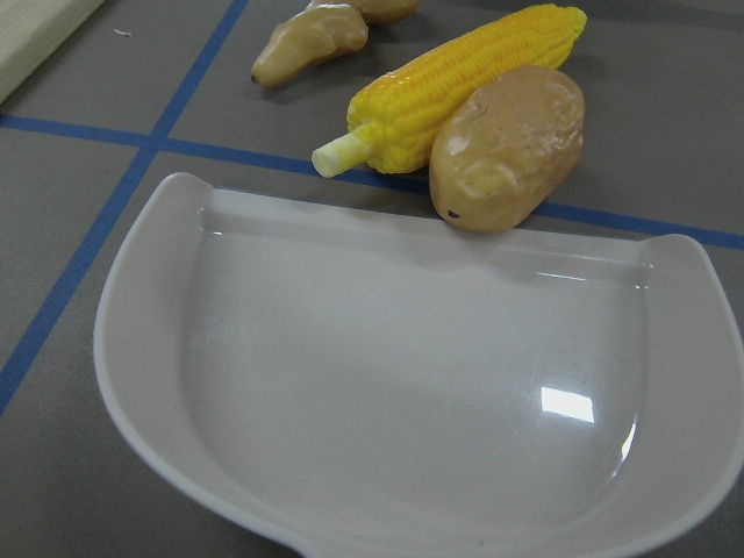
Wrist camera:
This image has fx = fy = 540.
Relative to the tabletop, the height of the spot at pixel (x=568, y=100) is 53 mm.
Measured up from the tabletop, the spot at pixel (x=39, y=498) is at 0 mm.
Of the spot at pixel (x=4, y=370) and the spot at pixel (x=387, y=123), the spot at pixel (x=387, y=123) is higher.
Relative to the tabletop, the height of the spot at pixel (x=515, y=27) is 45 mm.
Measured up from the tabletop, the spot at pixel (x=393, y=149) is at 29 mm.
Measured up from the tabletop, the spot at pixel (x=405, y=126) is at 39 mm.
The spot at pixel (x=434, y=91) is 46 mm above the tabletop.
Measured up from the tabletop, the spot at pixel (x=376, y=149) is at 27 mm.
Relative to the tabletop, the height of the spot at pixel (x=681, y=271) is 17 mm.
